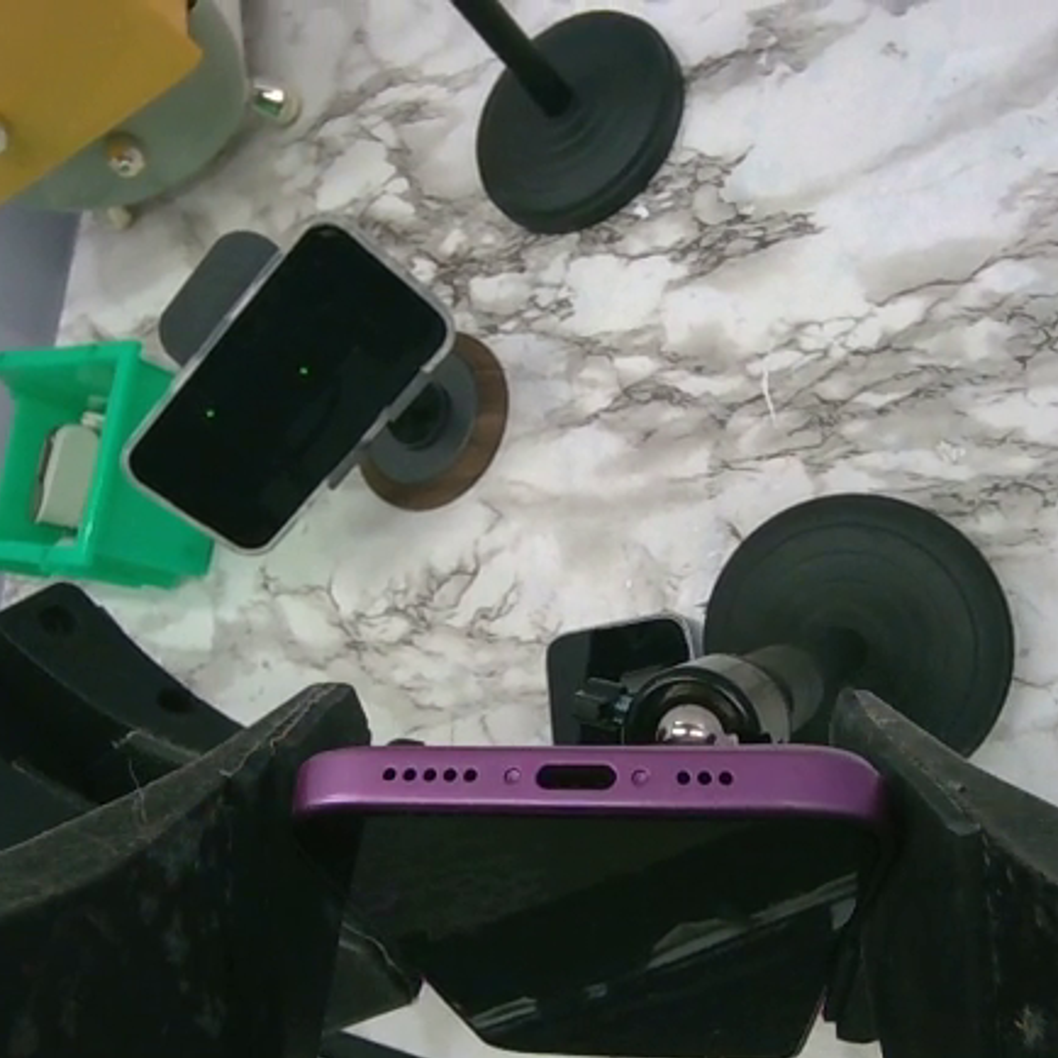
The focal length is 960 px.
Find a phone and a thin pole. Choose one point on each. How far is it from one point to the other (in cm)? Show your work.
Phone: pixel (332, 340), depth ~ 39.8 cm
Thin pole: pixel (544, 84), depth ~ 44.2 cm
Offset across the image ~ 15.6 cm
Depth offset = 44.2 - 39.8 = 4.4 cm
Straight-line distance = sqrt(offset across the image**2 + depth offset**2) = sqrt(15.6**2 + 4.4**2) = 16.2 cm
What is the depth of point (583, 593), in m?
0.429
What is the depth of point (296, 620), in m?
0.508
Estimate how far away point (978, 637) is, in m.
0.340
